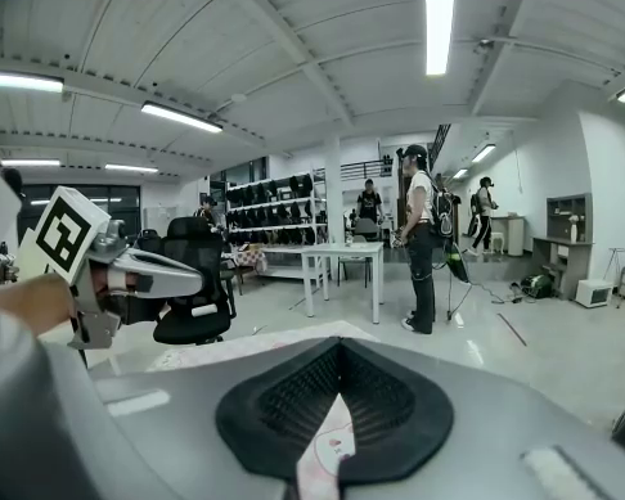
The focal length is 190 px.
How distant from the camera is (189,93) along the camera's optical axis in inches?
78.27

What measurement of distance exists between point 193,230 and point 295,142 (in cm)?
290.8

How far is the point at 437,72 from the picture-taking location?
1.191 meters

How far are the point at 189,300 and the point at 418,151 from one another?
2303 mm

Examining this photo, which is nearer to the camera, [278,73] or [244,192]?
[278,73]

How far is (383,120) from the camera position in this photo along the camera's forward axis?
8.915 feet

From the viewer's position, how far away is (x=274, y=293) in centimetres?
301.9

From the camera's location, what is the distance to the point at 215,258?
1.526 meters

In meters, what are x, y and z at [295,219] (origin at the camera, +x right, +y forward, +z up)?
(-0.294, 3.229, 0.513)

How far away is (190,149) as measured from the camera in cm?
381.8

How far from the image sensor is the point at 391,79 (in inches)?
73.49

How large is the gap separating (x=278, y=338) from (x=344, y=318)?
1.669 meters

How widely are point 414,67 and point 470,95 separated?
3.732ft

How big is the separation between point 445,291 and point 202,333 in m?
2.767

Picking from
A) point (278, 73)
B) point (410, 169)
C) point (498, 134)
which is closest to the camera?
point (410, 169)

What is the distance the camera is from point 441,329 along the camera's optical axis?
1.499 m

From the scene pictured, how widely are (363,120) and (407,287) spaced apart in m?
2.874

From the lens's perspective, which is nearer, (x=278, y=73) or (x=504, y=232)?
(x=278, y=73)

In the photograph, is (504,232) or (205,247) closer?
(205,247)

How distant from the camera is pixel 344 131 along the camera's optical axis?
10.044 ft

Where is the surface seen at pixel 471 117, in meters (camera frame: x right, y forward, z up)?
(2.438, 2.062, 2.110)

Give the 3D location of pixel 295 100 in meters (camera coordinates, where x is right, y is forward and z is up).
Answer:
(-0.323, 2.493, 2.225)

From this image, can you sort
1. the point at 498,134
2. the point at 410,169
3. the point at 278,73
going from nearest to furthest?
1. the point at 410,169
2. the point at 278,73
3. the point at 498,134
